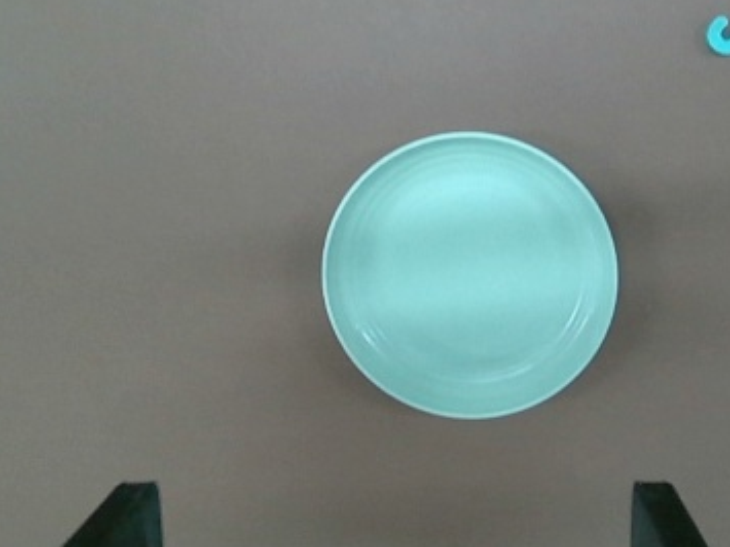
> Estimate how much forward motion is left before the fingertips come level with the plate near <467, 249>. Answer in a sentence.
Counting only the direction the gripper points, the plate near <467, 249> is ahead of the jaw tips by 38.4 centimeters.
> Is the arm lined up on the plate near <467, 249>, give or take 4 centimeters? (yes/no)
yes
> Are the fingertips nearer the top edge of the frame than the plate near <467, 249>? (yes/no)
No.
